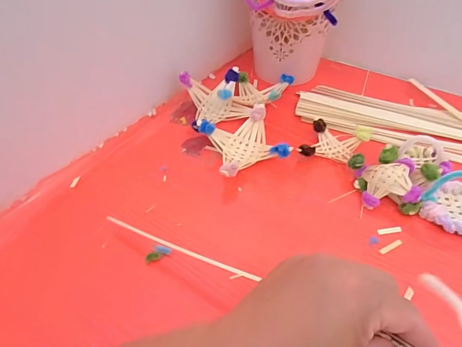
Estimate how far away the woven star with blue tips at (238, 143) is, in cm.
40.2
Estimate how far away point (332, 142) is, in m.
0.39
